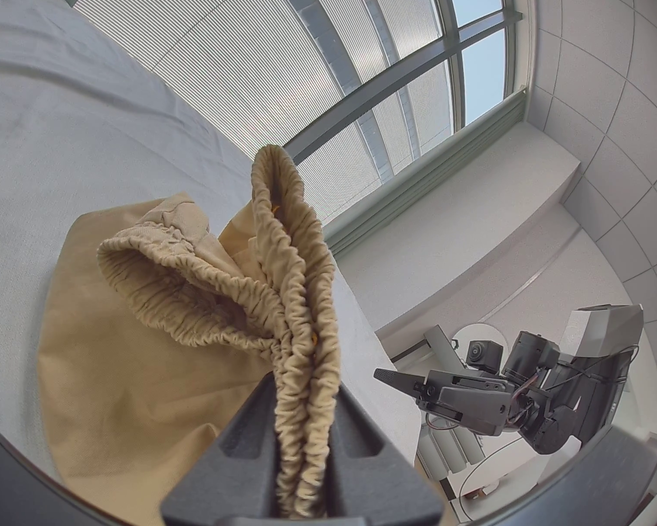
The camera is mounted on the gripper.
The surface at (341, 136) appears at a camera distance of 1329 millimetres.
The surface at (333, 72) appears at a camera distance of 1041 millimetres.
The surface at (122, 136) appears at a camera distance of 242 millimetres.
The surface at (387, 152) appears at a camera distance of 1624 millimetres.
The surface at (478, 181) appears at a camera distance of 1909 millimetres.
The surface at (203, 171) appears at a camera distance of 455 millimetres.
